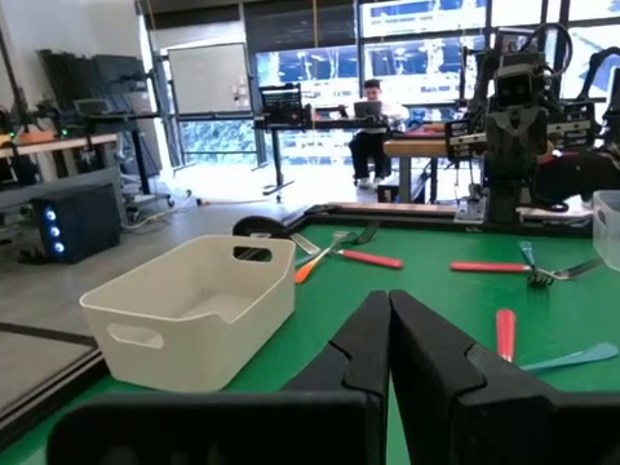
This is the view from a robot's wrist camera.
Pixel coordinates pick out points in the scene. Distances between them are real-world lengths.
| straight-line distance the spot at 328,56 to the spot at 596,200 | 4.48 m |
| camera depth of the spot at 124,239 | 3.78 m |
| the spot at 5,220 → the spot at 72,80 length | 1.68 m |
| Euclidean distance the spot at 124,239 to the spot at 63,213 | 0.62 m |
